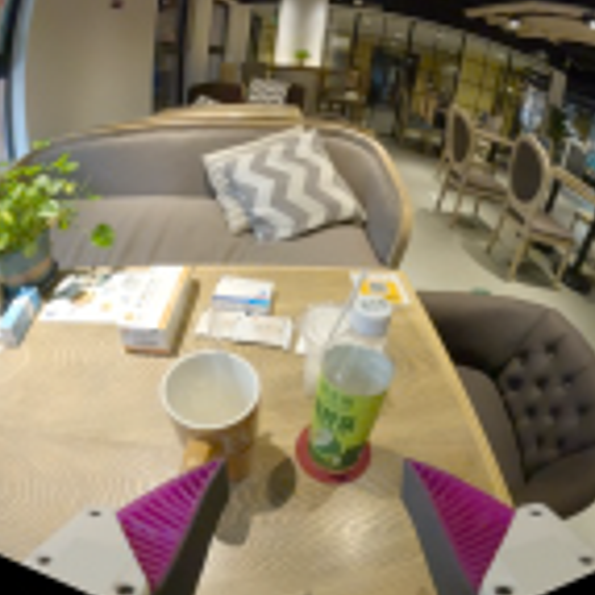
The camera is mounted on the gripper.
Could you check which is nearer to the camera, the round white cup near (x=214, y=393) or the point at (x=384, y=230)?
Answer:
The round white cup near (x=214, y=393)
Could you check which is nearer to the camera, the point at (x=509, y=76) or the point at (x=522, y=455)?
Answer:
The point at (x=522, y=455)
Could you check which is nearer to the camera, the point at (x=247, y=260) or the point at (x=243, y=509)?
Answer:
The point at (x=243, y=509)
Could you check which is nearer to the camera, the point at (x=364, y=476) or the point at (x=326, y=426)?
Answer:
The point at (x=326, y=426)
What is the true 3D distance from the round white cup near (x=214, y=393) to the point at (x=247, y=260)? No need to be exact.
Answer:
83 cm
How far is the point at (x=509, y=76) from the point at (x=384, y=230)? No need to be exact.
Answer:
608 cm
